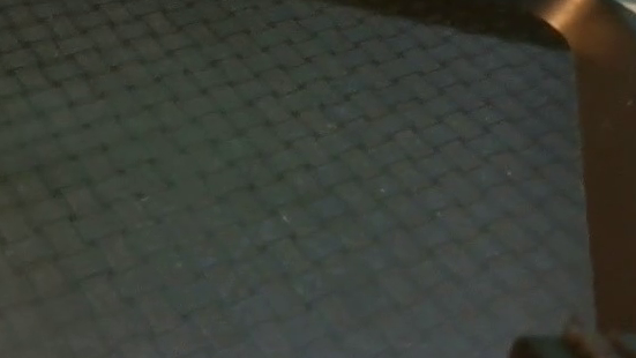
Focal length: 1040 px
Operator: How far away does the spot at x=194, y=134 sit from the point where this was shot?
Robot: 31.7 centimeters.
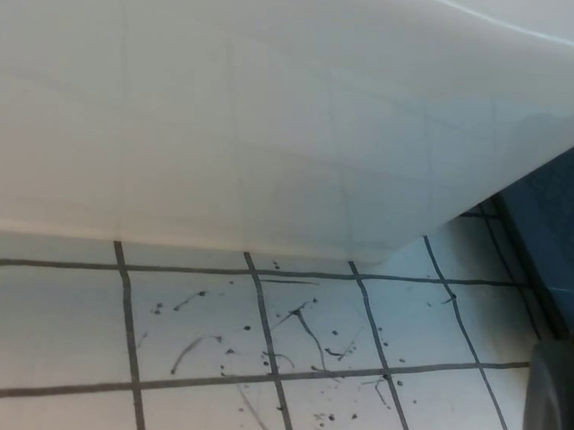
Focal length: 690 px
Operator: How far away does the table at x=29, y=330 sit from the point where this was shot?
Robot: 20.7 centimeters.
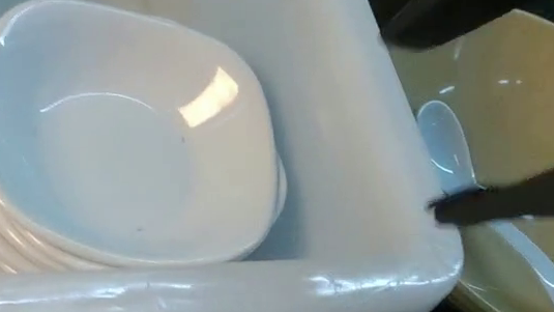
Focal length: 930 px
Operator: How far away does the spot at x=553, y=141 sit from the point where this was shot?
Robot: 58.3 centimeters.
